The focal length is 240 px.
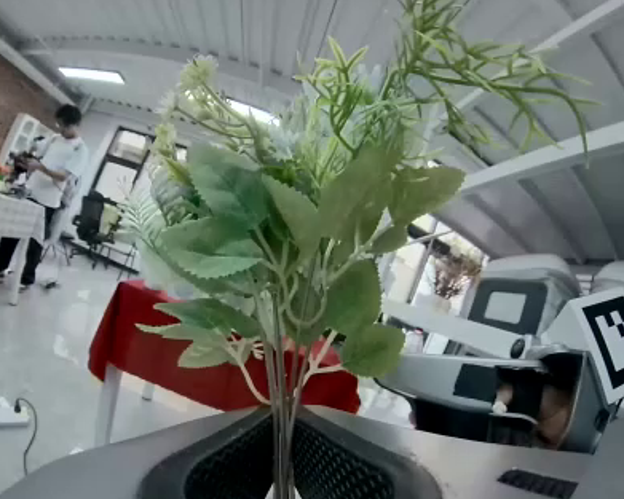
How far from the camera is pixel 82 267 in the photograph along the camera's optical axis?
246.0 cm

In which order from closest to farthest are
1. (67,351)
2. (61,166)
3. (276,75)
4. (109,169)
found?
(67,351), (61,166), (276,75), (109,169)

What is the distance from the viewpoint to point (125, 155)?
3.747 metres

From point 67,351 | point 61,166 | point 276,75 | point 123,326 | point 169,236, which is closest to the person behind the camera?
point 169,236

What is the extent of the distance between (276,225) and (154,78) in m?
4.150

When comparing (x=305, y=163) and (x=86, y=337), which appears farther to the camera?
(x=86, y=337)

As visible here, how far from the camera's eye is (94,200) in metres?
2.983

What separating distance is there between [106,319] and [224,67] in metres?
2.749

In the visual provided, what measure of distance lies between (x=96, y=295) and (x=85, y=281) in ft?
1.393

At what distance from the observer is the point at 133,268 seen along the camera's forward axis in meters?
3.219

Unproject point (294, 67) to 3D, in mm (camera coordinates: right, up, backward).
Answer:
(-120, 1845, -2205)

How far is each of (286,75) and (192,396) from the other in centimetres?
289.3

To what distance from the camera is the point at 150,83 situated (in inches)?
109.70

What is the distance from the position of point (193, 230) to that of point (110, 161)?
5.452 metres

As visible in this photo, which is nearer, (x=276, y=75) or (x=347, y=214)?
(x=347, y=214)

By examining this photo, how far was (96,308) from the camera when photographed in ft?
5.617

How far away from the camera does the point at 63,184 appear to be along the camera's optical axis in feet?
4.484

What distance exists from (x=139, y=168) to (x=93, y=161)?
3.141ft

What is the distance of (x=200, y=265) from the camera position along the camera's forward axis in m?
0.099

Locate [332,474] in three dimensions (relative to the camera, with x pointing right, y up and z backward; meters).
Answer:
(0.011, -0.085, -0.069)

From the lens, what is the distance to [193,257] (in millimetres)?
99

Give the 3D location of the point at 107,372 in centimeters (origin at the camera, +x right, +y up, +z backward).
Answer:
(-64.2, -37.4, -53.2)

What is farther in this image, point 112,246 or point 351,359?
point 112,246
